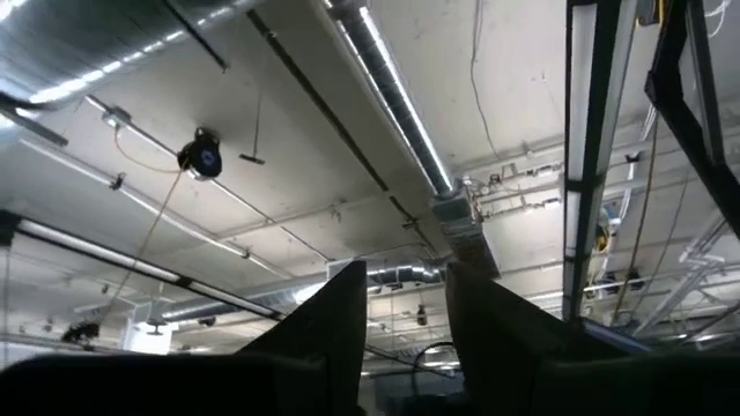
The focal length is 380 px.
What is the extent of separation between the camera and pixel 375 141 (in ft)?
8.68

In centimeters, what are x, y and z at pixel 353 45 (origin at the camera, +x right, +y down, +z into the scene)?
(-9.0, -74.0, 166.2)

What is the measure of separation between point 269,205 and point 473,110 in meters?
1.88

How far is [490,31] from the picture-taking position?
1913mm

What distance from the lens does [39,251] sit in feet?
11.59

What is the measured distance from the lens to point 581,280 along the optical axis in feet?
9.69

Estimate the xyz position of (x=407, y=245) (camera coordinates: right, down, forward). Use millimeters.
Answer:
(359, 357, 3960)

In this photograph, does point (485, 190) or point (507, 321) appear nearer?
point (507, 321)

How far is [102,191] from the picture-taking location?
2.96 m

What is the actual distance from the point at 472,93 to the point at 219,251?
9.771ft

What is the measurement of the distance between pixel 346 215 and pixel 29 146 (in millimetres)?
2336

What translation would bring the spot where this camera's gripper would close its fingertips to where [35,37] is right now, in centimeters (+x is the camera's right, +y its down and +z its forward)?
(-129.4, -68.0, 130.0)

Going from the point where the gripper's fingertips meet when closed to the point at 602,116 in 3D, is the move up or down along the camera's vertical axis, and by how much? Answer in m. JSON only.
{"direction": "up", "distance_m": 0.408}

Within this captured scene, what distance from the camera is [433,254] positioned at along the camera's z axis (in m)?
4.11

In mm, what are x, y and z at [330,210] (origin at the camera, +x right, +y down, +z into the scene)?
(-389, -7, 3364)

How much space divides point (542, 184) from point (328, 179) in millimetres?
1707

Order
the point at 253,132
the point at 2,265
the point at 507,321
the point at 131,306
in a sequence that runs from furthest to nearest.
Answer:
the point at 131,306 > the point at 2,265 > the point at 253,132 > the point at 507,321

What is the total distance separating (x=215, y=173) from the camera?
248.8 centimetres

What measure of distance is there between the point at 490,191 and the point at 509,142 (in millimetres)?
538

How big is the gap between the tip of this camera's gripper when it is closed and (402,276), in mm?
3837

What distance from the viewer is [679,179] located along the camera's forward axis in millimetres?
2846

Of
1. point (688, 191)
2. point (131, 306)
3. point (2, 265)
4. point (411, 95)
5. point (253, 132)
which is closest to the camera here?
point (411, 95)

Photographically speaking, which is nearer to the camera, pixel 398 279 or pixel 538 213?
pixel 538 213

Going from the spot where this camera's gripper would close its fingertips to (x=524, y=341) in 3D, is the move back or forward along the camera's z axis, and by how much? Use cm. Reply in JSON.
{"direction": "back", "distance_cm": 4.4}

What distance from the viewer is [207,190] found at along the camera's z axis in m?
3.03

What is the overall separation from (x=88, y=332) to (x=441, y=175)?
5.39 m

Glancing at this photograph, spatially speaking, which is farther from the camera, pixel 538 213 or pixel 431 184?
pixel 538 213
